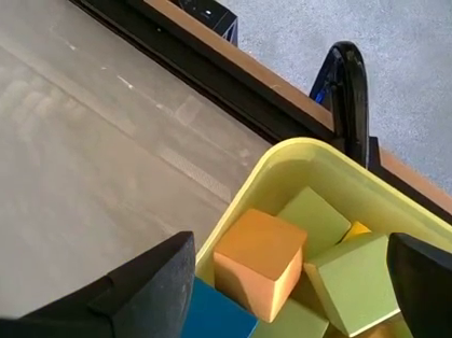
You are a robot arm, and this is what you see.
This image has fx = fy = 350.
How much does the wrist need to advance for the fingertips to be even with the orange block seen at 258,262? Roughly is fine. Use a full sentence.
The approach depth from the fingertips to the orange block seen at 258,262 is about 21mm.
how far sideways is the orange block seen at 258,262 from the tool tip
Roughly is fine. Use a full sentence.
The arm's lateral step to align the jaws with the orange block seen at 258,262 is 9mm left.
